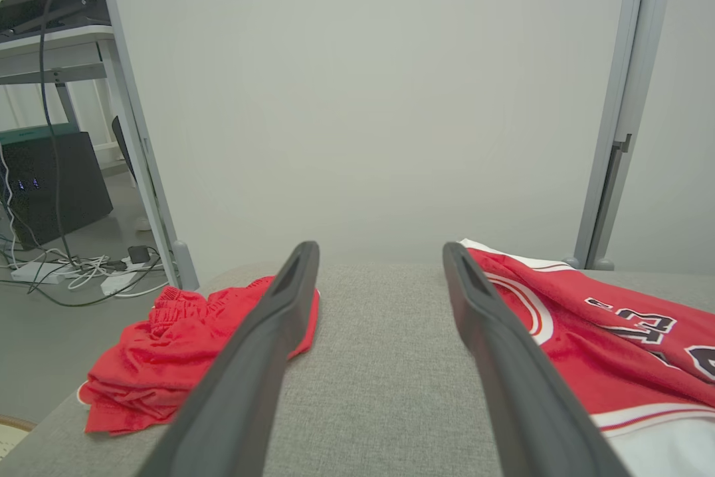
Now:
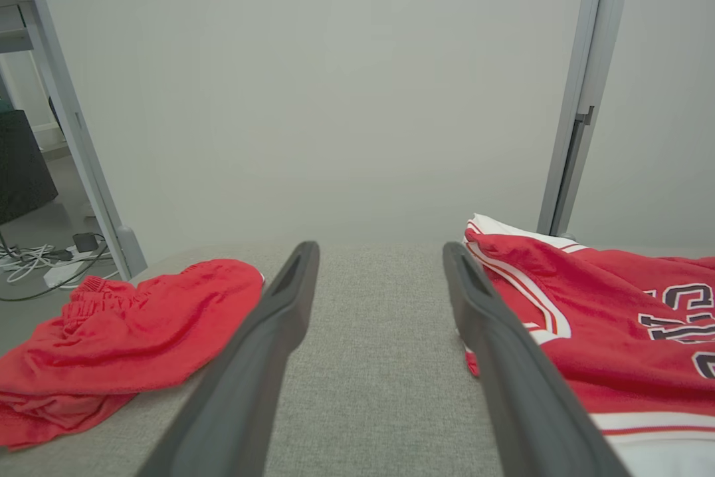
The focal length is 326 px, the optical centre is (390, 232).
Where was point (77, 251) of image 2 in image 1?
[131, 262]
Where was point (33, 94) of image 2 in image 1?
[94, 117]
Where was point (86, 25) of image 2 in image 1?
[159, 62]
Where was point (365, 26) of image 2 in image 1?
[409, 63]
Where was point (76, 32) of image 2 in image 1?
[150, 68]
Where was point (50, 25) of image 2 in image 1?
[128, 61]
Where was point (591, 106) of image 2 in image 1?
[629, 134]
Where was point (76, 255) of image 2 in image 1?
[129, 266]
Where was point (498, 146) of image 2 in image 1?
[534, 173]
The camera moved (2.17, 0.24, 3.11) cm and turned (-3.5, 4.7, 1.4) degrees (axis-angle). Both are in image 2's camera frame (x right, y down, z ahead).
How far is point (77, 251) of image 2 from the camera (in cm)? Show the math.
Match in image 1: (131, 262)
Lens distortion: too large to triangulate
Depth by eye ≈ 111.9 cm
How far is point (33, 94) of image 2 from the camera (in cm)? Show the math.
Match in image 1: (94, 117)
Lens distortion: too large to triangulate
Depth by eye ≈ 238.0 cm
